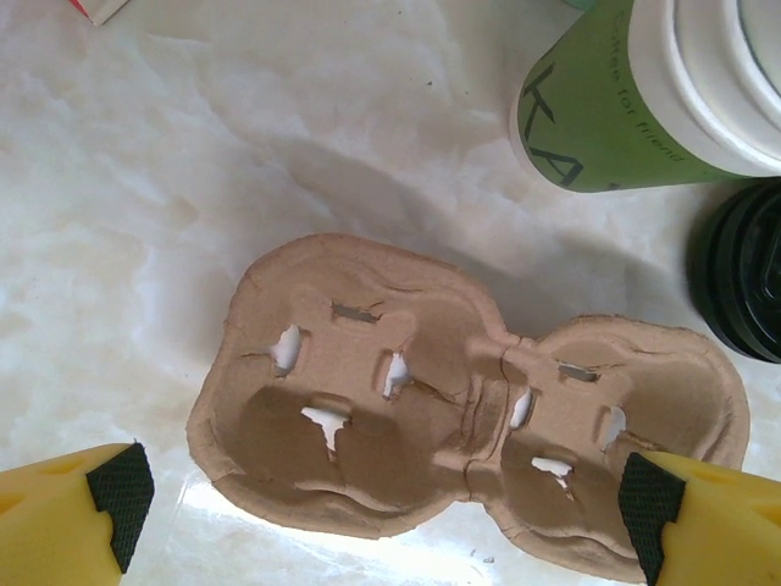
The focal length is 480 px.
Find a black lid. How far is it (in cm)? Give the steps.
Pixel: (736, 253)
Opposite edges: (735, 197), (735, 349)
Span in the image = 349 - 197 = 152 px
Actual span ≈ 7.2 cm
Depth = focal length · actual span / span in the image = 480 · 7.2 / 152 = 22.7 cm
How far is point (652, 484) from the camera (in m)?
0.085
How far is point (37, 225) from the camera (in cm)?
18.3
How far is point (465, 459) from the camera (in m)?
0.187
